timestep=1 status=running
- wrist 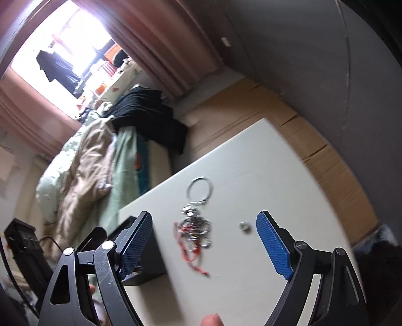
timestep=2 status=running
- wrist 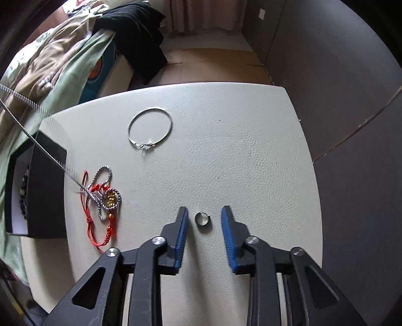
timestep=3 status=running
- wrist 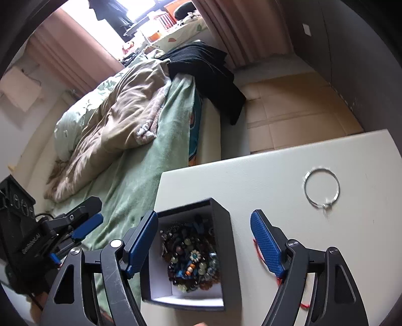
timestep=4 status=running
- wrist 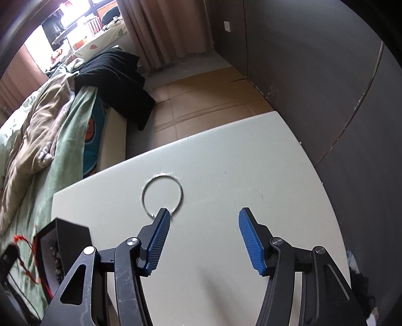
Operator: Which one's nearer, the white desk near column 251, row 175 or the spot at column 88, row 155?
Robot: white desk near column 251, row 175
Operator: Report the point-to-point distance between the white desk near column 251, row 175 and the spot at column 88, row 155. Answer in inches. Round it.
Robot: 20
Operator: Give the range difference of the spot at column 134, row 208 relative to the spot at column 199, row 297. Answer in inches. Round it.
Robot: 2
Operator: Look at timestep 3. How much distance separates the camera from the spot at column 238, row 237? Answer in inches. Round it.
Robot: 7
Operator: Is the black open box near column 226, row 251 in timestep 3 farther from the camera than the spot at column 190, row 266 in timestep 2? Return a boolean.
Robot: True
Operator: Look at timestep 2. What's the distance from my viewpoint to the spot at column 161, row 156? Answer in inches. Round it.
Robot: 6
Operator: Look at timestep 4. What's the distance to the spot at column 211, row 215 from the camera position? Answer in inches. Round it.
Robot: 6
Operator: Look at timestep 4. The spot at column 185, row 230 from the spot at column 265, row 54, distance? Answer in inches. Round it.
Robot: 34
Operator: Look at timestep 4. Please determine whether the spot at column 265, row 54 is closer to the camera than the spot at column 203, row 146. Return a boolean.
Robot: False
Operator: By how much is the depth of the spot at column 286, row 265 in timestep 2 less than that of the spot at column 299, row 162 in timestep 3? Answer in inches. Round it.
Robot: 5
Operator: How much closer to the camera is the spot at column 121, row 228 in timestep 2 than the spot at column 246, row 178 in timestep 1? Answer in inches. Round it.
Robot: 5
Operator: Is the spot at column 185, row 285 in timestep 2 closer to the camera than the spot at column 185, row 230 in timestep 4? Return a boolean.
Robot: True
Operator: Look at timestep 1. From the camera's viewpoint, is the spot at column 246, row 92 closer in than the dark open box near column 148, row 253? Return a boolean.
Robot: False
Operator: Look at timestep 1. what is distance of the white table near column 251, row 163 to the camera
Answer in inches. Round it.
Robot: 10
